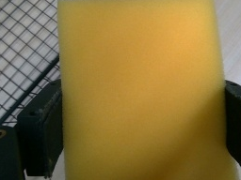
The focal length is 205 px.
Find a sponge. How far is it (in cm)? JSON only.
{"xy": [142, 96], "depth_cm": 8.0}
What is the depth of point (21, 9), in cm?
22.8
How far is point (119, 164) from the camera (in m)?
0.079
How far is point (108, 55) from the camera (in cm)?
8.1
